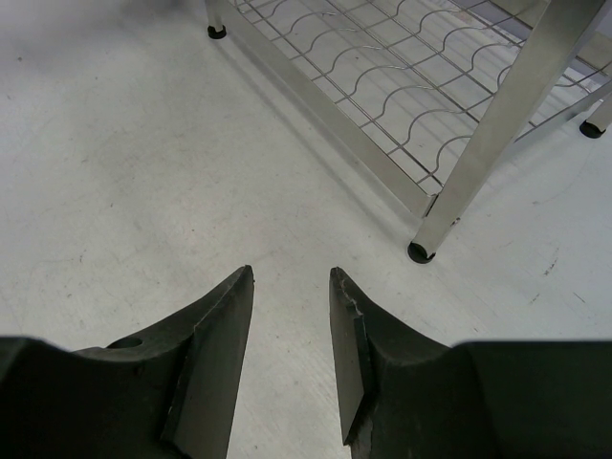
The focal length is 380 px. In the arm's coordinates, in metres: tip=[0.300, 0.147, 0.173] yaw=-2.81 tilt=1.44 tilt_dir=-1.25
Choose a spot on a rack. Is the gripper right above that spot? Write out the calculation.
Rack: at (415, 71)
Spot straight below the gripper: (291, 366)
Gap right in the image ≈ 0.139 m
Gap up in the image ≈ 0.333 m
Image right, in the arm's axes = (cos(yaw), sin(yaw)) = (cos(-2.81), sin(-2.81)) = (-0.946, -0.326)
Image up, in the arm's axes = (-sin(yaw), cos(yaw)) = (0.326, -0.946)
Move = gap right × image right + gap up × image up = 0.139 × (-0.946, -0.326) + 0.333 × (0.326, -0.946) = (-0.023, -0.360) m
Goal = tip + move = (0.300, 0.147) + (-0.023, -0.360) = (0.277, -0.213) m
Length of the move = √((-0.023)² + (-0.360)²) = 0.361 m
Lined up (within 0.02 m)? 0.361 ≥ 0.02, so no
